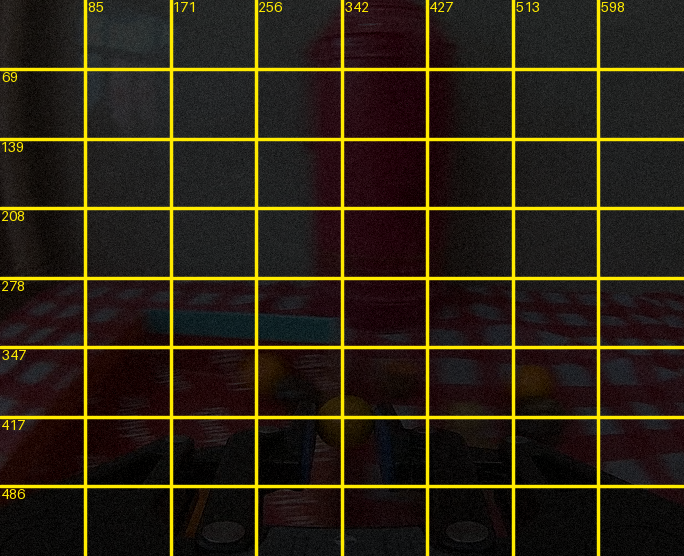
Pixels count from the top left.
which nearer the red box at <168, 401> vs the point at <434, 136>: the red box at <168, 401>
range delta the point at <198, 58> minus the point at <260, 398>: 6.8 inches
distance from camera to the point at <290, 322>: 12.3 inches
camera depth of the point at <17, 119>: 17.8 inches
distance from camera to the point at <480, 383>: 12.9 inches
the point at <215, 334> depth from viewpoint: 12.6 inches
